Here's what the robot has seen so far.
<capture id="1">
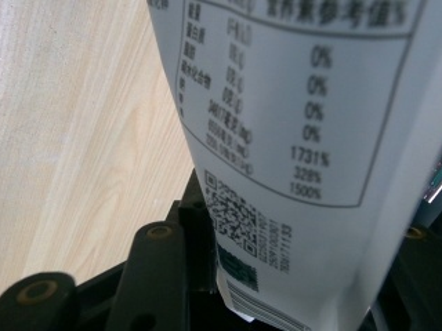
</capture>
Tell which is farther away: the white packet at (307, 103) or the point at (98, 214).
The point at (98, 214), I'd say.
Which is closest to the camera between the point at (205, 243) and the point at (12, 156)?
That would be the point at (205, 243).
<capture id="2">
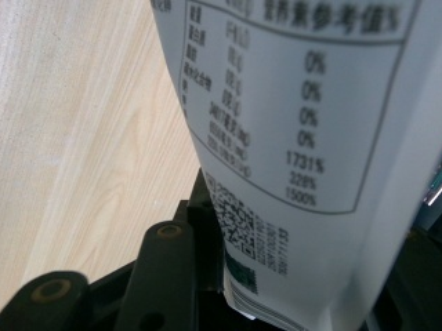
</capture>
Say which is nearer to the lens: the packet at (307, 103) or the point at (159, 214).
The nearer one is the packet at (307, 103).
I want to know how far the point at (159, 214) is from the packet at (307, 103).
Roughly 36.2 cm.
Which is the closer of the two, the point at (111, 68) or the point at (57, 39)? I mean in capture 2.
It's the point at (57, 39).
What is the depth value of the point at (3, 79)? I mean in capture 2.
The point at (3, 79) sits about 16.8 cm away.
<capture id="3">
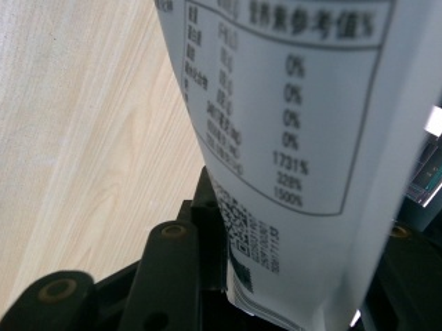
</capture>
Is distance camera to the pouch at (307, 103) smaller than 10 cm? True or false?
true
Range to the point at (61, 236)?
Somewhere near 27.6 cm.
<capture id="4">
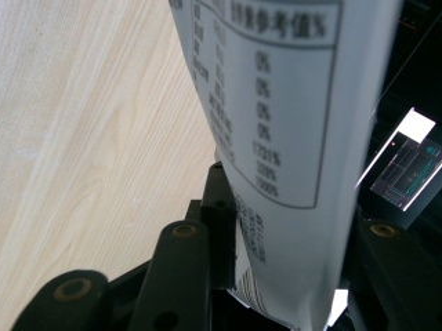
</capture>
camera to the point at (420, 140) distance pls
Roughly 129.3 cm from the viewpoint.
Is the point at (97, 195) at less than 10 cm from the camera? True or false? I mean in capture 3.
false
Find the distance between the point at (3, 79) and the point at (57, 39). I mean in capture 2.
Straight line: 3.6 cm.
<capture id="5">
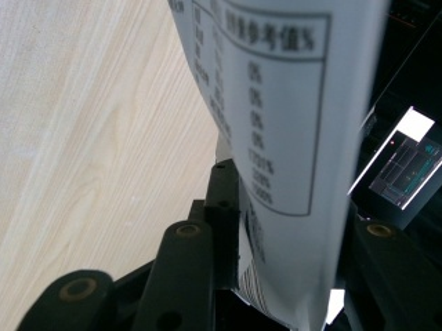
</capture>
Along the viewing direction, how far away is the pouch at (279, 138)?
Around 5.3 cm.
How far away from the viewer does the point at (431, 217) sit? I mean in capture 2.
131.1 cm.
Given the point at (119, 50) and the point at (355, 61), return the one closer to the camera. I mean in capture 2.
Looks like the point at (355, 61).
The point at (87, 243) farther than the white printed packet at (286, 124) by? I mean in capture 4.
About 29.2 cm.
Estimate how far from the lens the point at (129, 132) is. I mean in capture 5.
The camera is 29.3 cm from the point at (129, 132).
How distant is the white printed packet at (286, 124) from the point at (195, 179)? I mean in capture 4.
I get 43.0 cm.
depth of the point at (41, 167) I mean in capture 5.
It's roughly 23.7 cm from the lens.
